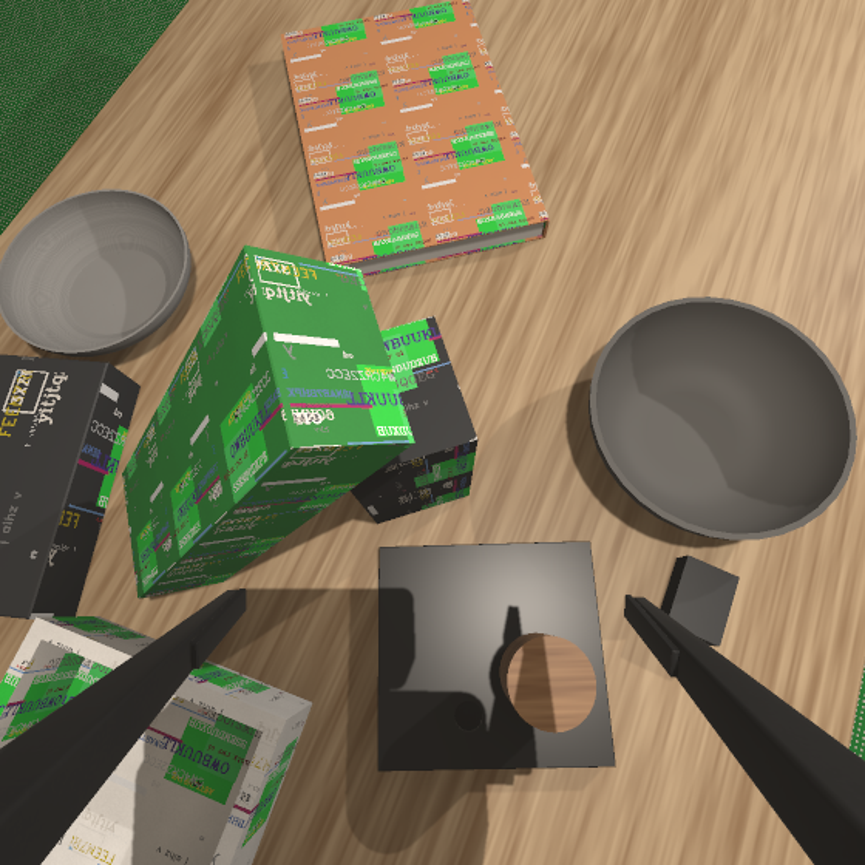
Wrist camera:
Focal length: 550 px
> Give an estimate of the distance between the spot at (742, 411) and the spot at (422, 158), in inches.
9.9 inches
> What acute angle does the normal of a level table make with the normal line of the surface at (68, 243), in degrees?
37 degrees
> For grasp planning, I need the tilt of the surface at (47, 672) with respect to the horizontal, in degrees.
90 degrees
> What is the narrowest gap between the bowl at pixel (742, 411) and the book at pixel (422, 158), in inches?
3.6 inches
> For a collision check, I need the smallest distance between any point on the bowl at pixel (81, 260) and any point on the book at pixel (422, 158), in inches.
3.1 inches
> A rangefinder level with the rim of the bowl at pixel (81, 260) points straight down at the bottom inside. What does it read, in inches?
1.0 inches
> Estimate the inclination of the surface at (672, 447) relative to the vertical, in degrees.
90 degrees
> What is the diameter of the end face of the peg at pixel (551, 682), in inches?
1.5 inches
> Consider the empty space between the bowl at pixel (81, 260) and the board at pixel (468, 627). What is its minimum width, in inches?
7.1 inches
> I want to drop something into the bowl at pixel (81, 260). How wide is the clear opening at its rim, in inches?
4.3 inches
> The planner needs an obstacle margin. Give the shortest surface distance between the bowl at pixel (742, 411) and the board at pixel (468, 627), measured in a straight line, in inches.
1.2 inches
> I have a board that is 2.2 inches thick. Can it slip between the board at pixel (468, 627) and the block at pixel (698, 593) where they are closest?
No
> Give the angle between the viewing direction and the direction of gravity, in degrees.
18 degrees
